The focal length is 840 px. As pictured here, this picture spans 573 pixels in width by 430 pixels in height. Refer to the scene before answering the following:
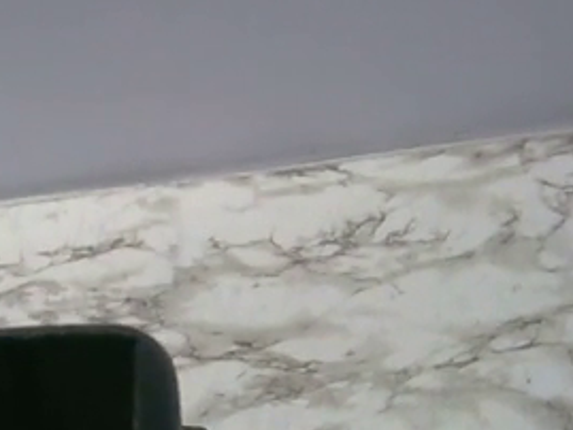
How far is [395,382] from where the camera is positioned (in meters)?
0.605

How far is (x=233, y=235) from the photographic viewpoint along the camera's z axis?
2.421ft

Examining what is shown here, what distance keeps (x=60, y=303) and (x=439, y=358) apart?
321 mm

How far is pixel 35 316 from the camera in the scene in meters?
0.700

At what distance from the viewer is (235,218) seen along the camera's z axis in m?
0.754

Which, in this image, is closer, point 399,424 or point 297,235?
point 399,424

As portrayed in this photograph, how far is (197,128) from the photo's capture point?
30.60 inches

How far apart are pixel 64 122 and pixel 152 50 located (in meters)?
0.116

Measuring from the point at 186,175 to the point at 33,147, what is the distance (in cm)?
14.9

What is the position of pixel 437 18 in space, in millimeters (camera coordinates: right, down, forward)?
(116, -152, 710)

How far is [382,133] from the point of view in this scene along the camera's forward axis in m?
0.787

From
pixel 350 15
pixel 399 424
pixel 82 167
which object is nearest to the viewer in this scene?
pixel 399 424

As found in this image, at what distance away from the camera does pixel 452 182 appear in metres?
0.747

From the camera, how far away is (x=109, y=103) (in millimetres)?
756

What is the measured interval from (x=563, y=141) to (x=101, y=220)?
410mm

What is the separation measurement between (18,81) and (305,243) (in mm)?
291

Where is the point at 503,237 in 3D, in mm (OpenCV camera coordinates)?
(168, 20, 692)

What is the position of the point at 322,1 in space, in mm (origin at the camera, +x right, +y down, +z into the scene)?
(25, -165, 695)

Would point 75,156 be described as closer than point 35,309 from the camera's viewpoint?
No

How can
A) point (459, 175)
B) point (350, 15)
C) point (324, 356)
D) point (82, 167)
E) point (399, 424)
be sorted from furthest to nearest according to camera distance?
1. point (82, 167)
2. point (459, 175)
3. point (350, 15)
4. point (324, 356)
5. point (399, 424)

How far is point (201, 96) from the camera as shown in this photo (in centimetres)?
75.3

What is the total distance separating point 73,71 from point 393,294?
0.333 m

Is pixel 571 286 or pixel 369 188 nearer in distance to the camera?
pixel 571 286
